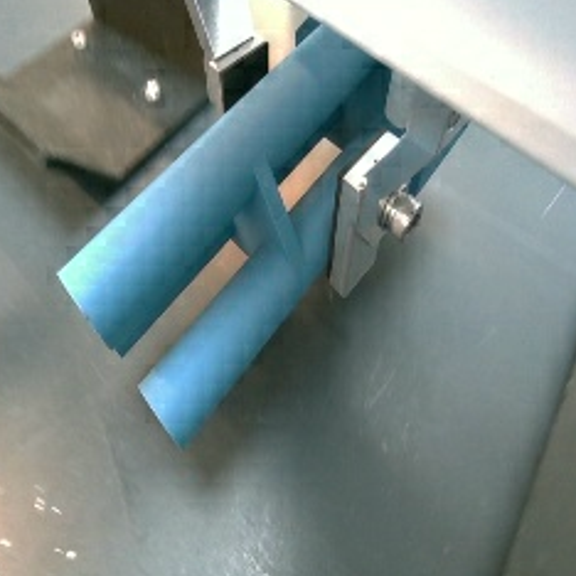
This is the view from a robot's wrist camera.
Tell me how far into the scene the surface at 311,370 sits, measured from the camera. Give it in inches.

Approx. 6.1 inches

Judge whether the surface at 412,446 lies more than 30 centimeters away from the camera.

No

